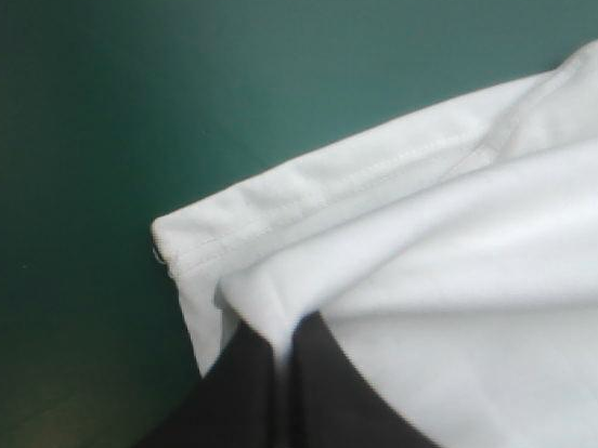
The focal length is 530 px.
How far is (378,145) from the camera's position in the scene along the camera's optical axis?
0.207 m

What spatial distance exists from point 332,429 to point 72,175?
165 mm

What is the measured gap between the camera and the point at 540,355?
0.646 ft

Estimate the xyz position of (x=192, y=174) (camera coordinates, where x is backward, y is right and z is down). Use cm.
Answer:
(-20.4, -4.1, -1.9)

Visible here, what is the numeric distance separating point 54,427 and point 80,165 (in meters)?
0.096

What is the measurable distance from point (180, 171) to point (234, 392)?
13.5cm

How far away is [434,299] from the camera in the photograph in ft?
0.612

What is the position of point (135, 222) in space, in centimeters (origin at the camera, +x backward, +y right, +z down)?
(-20.1, -6.2, -0.1)

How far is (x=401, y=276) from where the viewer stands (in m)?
0.184

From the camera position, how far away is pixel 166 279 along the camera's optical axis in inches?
7.89

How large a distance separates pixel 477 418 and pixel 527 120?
111 millimetres

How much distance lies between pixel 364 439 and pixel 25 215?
6.85 inches

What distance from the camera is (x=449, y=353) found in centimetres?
19.2

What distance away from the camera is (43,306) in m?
0.198

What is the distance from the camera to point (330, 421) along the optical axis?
7.4 centimetres

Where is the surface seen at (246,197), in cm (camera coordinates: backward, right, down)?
(-20.4, -2.0, -1.0)

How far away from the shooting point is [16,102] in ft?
0.667

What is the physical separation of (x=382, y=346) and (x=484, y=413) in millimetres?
43
